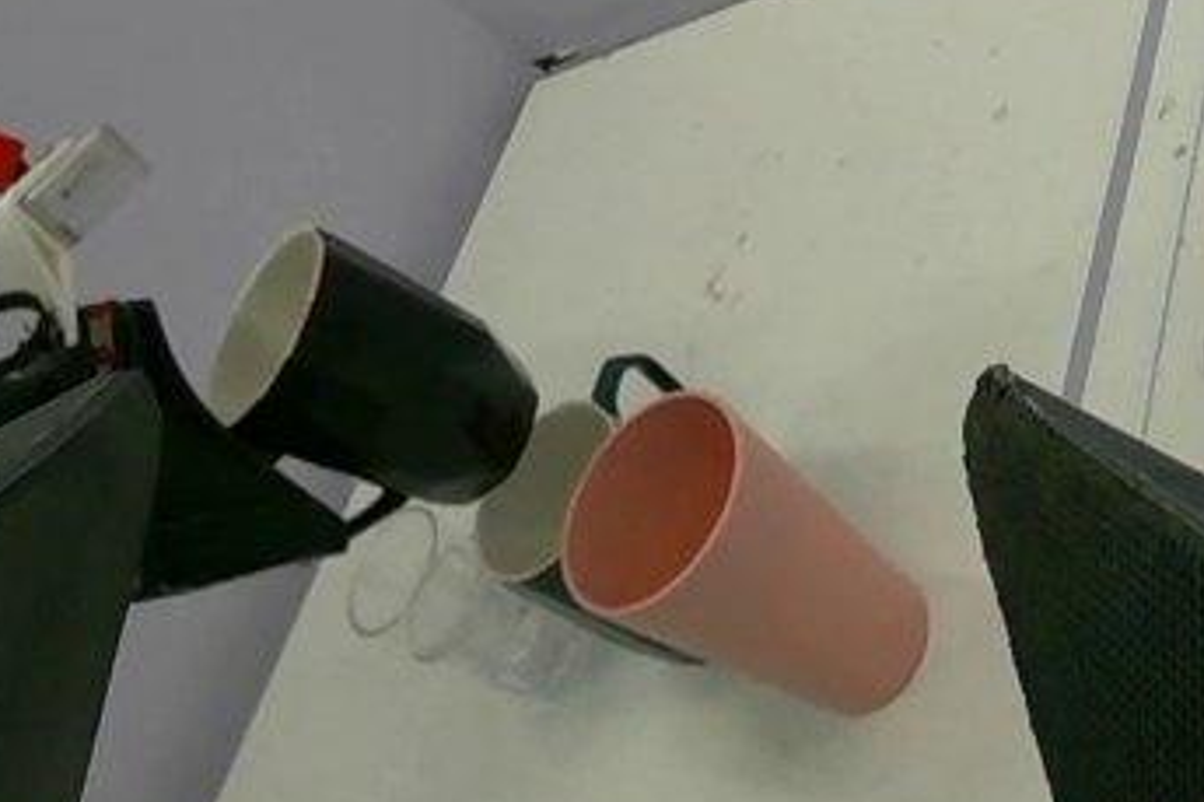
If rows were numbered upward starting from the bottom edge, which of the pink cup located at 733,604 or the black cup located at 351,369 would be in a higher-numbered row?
The black cup
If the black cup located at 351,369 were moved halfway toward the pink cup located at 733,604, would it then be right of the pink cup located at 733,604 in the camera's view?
No
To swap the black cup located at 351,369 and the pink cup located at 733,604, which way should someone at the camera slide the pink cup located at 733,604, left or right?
Left
